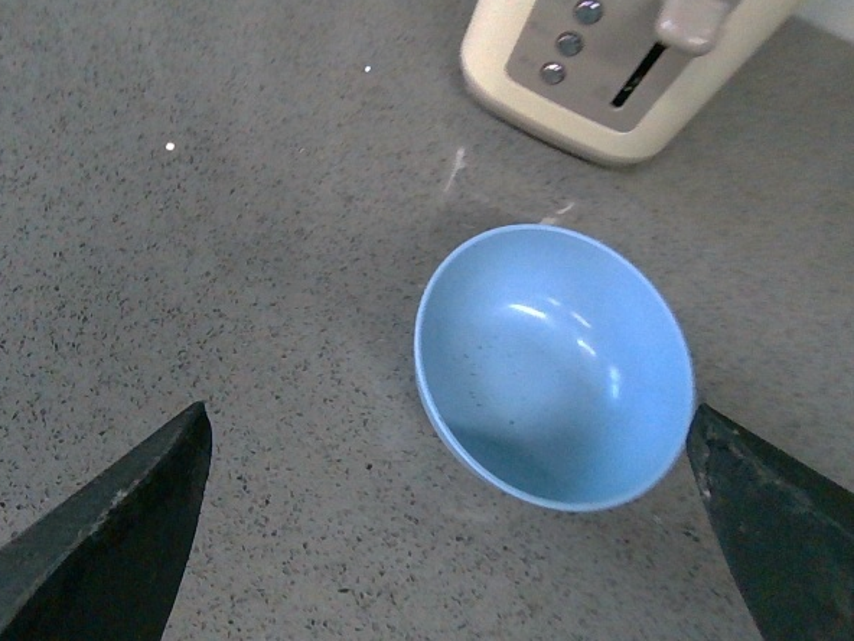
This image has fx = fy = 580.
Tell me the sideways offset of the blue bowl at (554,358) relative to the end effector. right: 7.7 cm
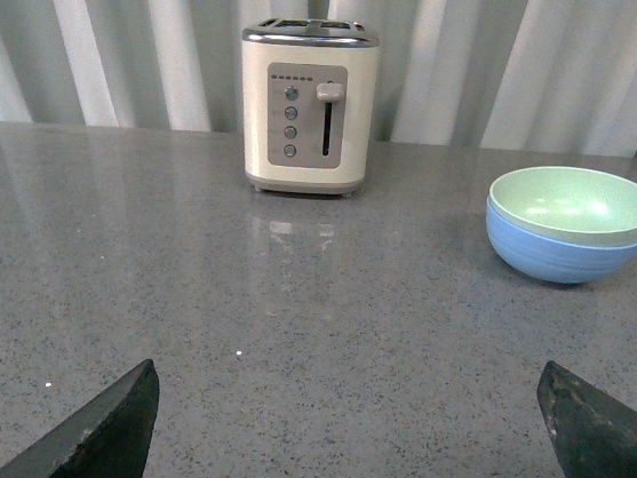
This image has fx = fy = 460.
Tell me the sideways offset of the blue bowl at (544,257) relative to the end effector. right: 19.7 cm
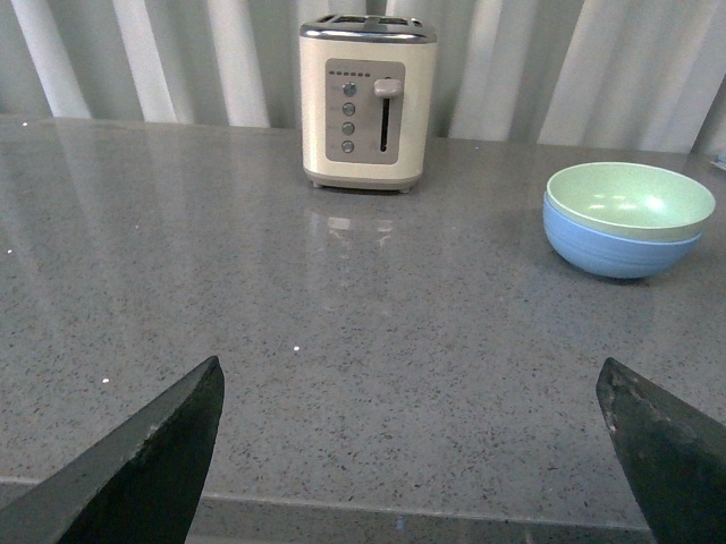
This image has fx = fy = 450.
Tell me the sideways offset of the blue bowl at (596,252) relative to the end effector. right: 19.2 cm
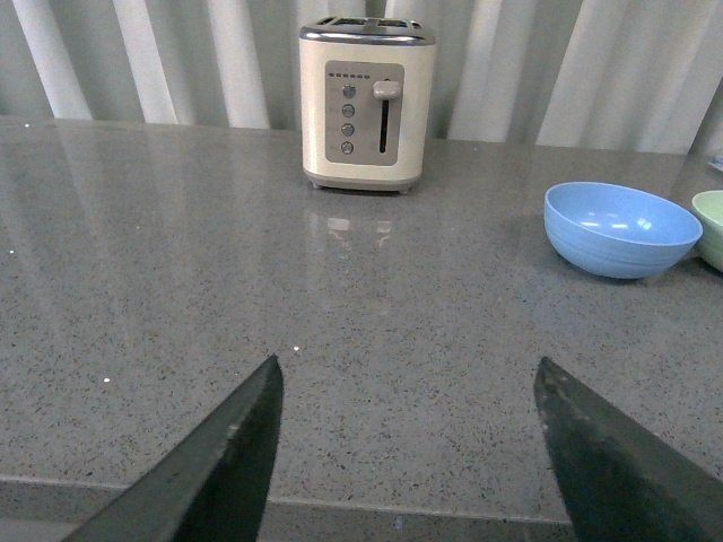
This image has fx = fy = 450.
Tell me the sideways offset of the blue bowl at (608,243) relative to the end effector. right: 19.6 cm
